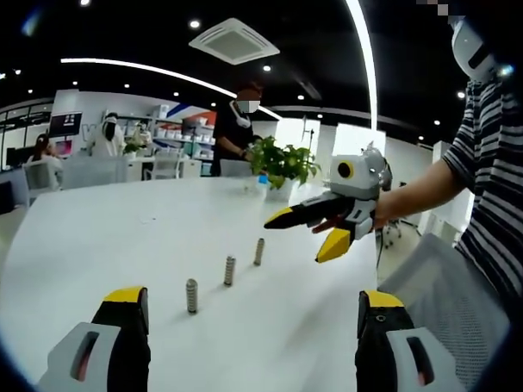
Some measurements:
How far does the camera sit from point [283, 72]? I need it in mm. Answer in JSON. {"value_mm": 3389}
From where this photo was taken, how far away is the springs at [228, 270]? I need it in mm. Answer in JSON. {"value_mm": 266}
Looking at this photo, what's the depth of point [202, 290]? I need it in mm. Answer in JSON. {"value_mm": 250}
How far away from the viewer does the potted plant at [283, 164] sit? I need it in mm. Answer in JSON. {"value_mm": 912}
